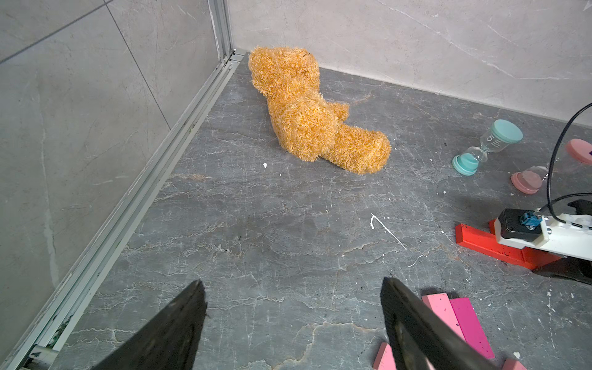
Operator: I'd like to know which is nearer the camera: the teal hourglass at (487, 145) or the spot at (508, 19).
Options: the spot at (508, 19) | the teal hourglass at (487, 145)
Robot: the teal hourglass at (487, 145)
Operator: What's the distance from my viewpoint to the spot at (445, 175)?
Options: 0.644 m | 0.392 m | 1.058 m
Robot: 0.392 m
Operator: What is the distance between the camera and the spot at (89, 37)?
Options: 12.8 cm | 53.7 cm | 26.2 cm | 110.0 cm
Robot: 26.2 cm
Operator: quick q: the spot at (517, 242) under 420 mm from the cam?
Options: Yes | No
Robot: Yes
